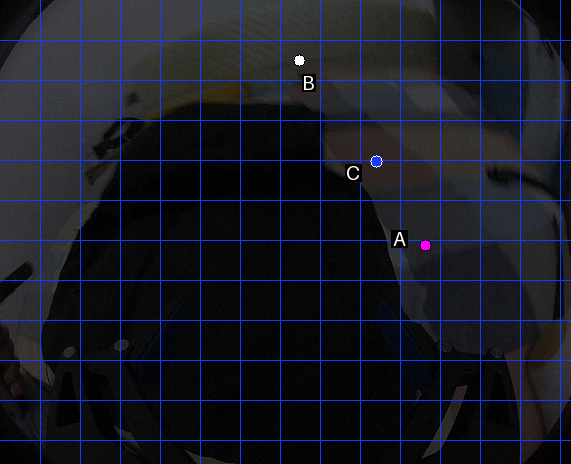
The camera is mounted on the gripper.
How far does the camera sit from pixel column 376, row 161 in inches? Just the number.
15.0
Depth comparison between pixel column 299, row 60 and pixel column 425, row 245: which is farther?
pixel column 299, row 60
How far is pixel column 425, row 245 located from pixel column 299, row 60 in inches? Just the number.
41.8
